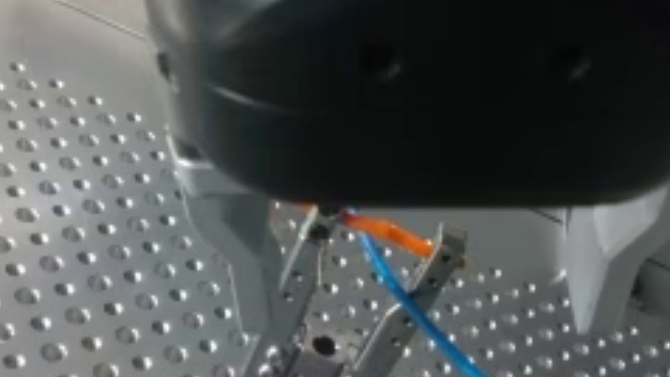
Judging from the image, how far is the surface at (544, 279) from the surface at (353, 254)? Measured point to point, the surface at (544, 279) and the surface at (353, 254) are 4.4 inches apart.
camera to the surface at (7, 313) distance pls The surface at (7, 313) has a depth from the camera of 12.7 inches.
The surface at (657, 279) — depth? The surface at (657, 279) has a depth from the camera of 19.1 inches.
